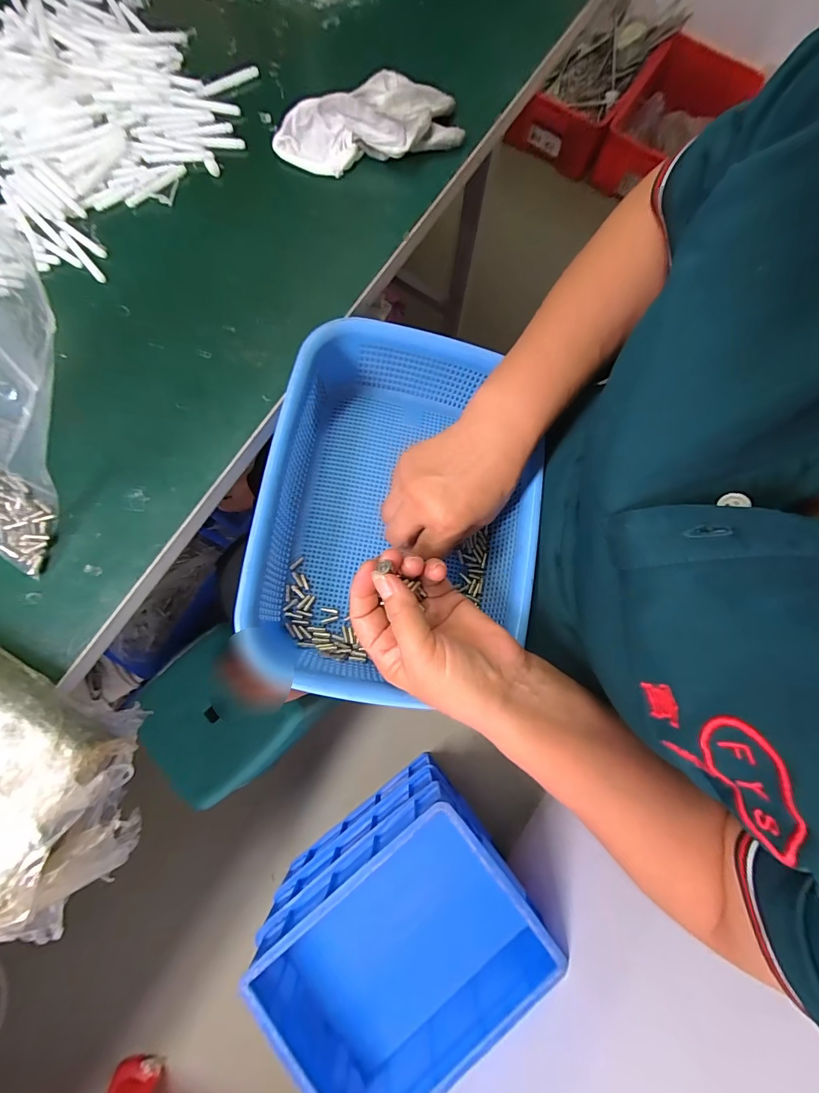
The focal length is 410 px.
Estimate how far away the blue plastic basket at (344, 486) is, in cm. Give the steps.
Opposite edges: (388, 322), (388, 706)
True size ≈ 31.9 cm
Size in pixels = 706 - 322 = 384 px
Distance from the camera = focal length · true size / size in pixels = 410 · 31.9 / 384 = 34.1 cm
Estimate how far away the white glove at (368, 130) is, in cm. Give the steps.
Opposite edges: (271, 146), (455, 100)
True size ≈ 15.8 cm
Size in pixels = √((455 - 271)² + (146 - 100)²) = 190 px
Distance from the camera = focal length · true size / size in pixels = 410 · 15.8 / 190 = 34.1 cm
